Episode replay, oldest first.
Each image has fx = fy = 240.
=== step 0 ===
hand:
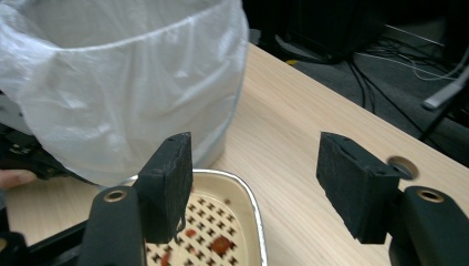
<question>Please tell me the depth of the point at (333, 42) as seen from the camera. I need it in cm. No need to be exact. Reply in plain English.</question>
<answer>167 cm.</answer>
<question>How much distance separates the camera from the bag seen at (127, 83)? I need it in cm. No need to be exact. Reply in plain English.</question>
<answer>Somewhere near 19 cm.</answer>
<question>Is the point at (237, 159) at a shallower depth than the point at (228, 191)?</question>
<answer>No</answer>
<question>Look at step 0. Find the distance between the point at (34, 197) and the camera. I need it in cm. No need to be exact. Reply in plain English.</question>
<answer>35 cm, roughly.</answer>
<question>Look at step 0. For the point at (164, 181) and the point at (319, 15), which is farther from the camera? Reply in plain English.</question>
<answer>the point at (319, 15)</answer>
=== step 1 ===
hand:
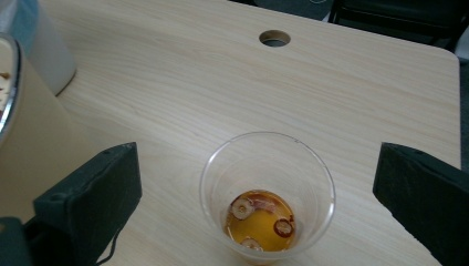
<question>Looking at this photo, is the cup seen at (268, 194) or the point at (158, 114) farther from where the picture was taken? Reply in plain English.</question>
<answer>That would be the point at (158, 114).</answer>
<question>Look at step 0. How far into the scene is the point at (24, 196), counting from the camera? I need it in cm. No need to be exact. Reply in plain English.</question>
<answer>About 35 cm.</answer>
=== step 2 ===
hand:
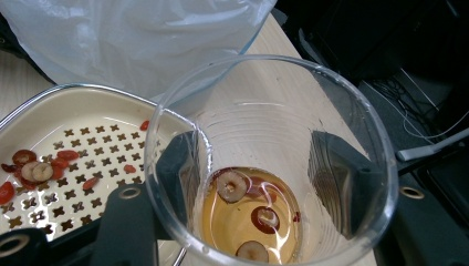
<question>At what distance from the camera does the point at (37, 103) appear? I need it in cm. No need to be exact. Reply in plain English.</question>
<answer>Maybe 17 cm.</answer>
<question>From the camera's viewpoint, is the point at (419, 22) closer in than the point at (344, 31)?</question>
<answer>Yes</answer>
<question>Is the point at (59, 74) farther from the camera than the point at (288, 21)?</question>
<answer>No</answer>
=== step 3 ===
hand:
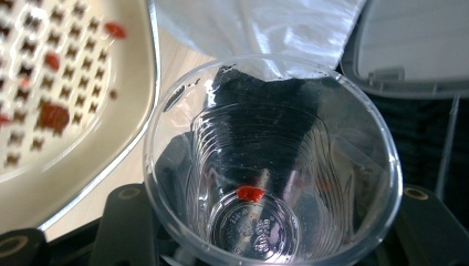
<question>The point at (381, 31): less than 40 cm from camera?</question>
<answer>Yes</answer>
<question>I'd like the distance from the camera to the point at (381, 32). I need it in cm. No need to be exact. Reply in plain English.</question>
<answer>Estimated at 26 cm.</answer>
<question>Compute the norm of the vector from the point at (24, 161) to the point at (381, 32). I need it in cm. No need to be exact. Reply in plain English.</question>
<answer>I get 32 cm.</answer>
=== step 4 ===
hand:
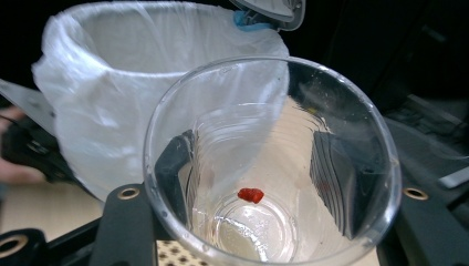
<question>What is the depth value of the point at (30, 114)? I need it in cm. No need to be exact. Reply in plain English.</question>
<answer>I'd estimate 25 cm.</answer>
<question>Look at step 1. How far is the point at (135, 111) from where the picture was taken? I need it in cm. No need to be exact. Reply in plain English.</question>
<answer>29 cm, roughly.</answer>
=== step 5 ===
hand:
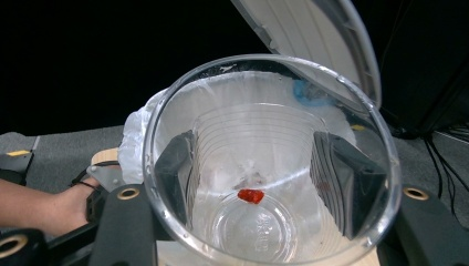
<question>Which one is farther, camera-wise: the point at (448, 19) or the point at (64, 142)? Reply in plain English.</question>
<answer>The point at (64, 142) lies farther out.</answer>
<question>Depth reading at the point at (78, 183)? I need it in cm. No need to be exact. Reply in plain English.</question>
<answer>Around 34 cm.</answer>
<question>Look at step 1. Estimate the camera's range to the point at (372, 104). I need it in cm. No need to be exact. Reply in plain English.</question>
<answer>That's 29 cm.</answer>
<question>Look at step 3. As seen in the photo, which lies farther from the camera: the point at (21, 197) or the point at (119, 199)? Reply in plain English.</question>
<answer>I'd go with the point at (21, 197).</answer>
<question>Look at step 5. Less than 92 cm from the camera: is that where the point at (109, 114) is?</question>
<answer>No</answer>
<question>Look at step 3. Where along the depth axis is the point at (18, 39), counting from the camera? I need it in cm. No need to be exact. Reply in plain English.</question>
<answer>Estimated at 10 cm.</answer>
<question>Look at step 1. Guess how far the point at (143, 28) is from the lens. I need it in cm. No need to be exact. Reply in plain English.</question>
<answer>About 41 cm from the camera.</answer>
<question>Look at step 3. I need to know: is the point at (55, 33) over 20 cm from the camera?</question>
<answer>No</answer>
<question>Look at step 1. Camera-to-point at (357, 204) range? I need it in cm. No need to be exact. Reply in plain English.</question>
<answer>It's 21 cm away.</answer>
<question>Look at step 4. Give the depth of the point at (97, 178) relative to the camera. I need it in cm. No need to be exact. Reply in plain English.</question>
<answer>The camera is 22 cm from the point at (97, 178).</answer>
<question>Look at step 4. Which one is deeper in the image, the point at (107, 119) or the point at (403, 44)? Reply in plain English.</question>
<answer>The point at (403, 44) is further.</answer>
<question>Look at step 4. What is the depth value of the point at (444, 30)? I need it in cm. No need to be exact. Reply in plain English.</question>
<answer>The depth is 133 cm.</answer>
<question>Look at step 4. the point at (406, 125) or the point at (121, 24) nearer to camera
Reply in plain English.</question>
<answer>That's the point at (121, 24).</answer>
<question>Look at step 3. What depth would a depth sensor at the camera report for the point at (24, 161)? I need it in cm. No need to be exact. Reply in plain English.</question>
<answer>About 12 cm.</answer>
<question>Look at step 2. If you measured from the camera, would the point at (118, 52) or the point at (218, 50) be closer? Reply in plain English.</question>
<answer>It looks like the point at (118, 52) is nearer.</answer>
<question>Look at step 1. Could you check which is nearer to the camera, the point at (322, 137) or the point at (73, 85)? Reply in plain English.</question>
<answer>The point at (322, 137) is closest.</answer>
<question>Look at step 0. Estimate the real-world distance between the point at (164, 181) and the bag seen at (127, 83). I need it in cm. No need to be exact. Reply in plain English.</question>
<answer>Around 15 cm, point to point.</answer>
